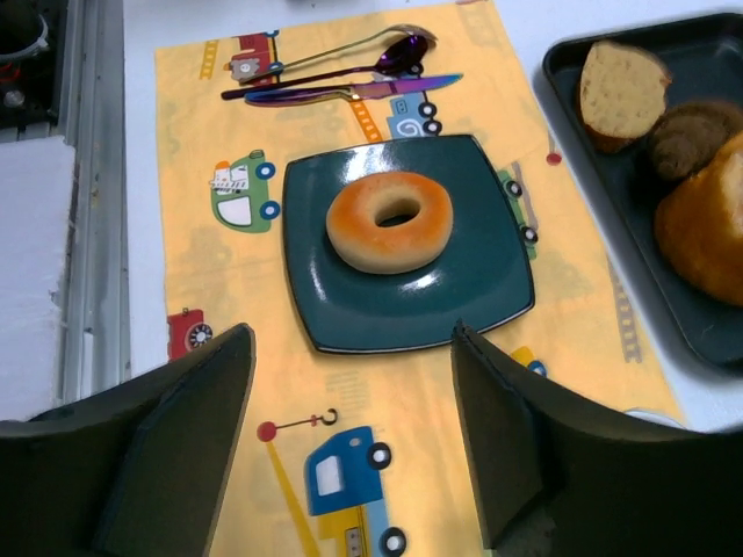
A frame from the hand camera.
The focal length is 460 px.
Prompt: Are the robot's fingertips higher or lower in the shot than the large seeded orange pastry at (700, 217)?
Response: The robot's fingertips are lower in the shot.

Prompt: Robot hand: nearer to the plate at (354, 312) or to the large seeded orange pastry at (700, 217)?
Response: The plate is the nearer one.

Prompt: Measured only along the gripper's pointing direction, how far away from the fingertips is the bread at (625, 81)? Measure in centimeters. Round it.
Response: Looks like 33 centimetres.

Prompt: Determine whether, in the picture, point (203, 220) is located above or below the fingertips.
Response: Point (203, 220) appears above the fingertips in the picture.

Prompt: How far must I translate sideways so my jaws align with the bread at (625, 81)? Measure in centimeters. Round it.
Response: 24 centimetres to the right, more or less.

